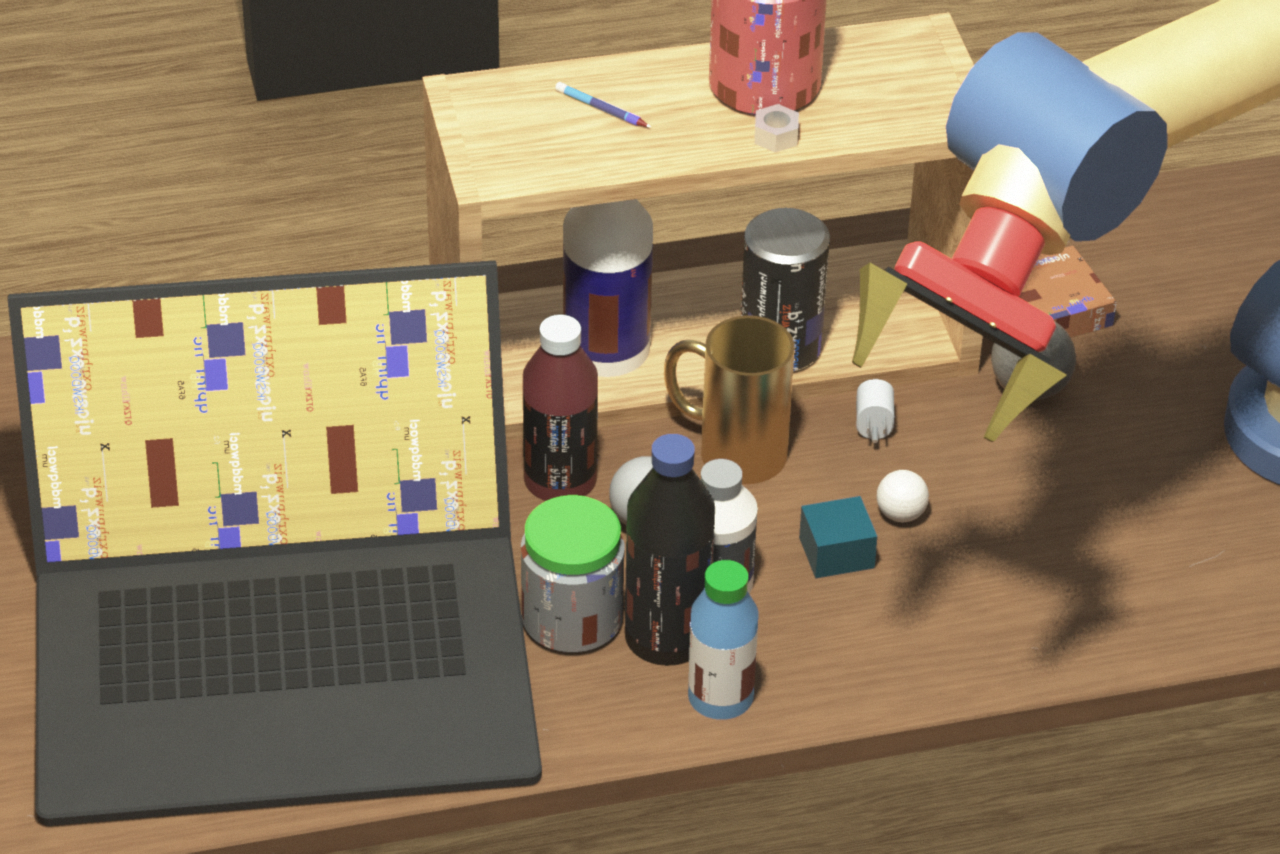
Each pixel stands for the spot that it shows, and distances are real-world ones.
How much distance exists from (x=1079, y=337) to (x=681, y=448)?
1.659ft

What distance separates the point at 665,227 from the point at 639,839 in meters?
0.961

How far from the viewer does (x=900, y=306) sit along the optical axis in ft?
8.981

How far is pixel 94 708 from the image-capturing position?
7.935ft

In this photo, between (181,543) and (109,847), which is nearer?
(109,847)

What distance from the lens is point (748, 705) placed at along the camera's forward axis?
2.442 metres

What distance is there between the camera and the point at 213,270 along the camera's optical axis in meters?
4.069

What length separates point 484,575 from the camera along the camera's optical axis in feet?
8.267

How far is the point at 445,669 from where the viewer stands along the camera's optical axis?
8.038ft

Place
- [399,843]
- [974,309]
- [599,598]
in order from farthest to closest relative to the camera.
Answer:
[399,843], [599,598], [974,309]

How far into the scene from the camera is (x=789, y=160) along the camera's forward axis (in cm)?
250.8

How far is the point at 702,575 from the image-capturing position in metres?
2.422

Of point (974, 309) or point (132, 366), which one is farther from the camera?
point (132, 366)

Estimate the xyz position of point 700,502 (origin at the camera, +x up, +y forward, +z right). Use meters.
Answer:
(-0.053, 2.384, 0.043)

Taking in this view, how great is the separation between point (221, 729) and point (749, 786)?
1.179 metres

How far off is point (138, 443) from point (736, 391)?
447mm

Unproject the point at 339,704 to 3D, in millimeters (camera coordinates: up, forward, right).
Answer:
(-199, 2425, -216)
